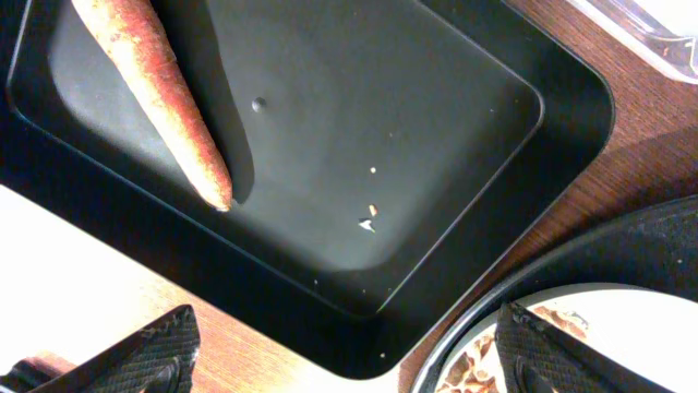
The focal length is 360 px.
Relative to the camera, the carrot at [122, 22] sits at a depth of 0.15 m.
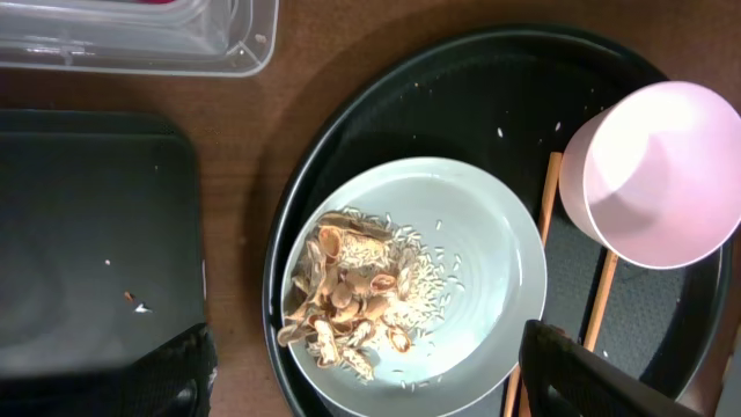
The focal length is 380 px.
Relative to the camera, the plate at [431, 191] sits at a depth of 0.26 m.
